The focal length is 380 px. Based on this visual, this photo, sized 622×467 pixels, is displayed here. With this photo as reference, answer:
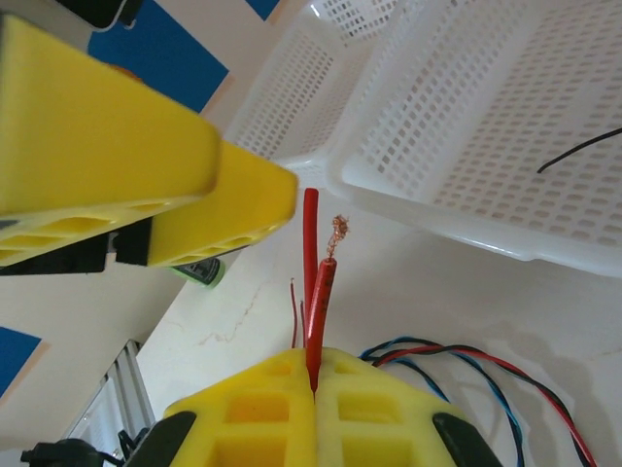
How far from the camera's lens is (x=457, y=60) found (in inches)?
15.11

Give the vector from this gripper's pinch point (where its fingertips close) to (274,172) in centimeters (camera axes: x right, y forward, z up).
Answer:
(-1.3, 3.0, 5.3)

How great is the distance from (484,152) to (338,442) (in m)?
0.362

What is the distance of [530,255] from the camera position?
18.7 centimetres

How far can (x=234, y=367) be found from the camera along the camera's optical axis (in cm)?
46.0

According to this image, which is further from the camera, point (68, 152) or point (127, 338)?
point (127, 338)

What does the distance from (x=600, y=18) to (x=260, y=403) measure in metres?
0.453

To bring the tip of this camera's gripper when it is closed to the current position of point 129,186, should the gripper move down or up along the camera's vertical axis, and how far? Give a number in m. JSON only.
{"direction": "up", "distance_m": 0.042}

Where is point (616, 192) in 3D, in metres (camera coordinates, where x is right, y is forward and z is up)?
(0.218, 0.268, 0.029)

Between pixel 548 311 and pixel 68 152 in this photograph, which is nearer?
pixel 68 152

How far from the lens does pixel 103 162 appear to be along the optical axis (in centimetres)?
6.4

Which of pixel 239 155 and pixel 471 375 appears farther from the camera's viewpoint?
pixel 471 375

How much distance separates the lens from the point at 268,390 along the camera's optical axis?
0.072m

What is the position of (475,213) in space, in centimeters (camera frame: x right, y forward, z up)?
(14.7, 33.5, 1.8)

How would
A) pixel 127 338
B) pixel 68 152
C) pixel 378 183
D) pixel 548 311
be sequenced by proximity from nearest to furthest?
pixel 68 152
pixel 548 311
pixel 378 183
pixel 127 338

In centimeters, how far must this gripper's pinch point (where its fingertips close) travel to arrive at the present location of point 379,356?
25.8

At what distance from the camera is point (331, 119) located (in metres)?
0.584

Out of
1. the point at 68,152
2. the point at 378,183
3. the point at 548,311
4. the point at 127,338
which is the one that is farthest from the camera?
the point at 127,338

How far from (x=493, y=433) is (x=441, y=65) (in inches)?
12.81

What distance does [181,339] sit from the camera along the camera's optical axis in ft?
1.876

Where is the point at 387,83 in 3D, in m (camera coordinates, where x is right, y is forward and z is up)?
(0.073, 0.354, 0.140)

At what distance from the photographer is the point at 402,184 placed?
371 millimetres

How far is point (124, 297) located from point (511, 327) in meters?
0.604

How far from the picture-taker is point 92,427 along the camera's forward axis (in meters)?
0.617

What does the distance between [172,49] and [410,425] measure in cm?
66.4

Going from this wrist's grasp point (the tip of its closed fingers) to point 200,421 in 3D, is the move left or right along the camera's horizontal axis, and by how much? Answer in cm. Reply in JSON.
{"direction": "left", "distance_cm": 1.9}

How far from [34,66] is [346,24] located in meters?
0.644
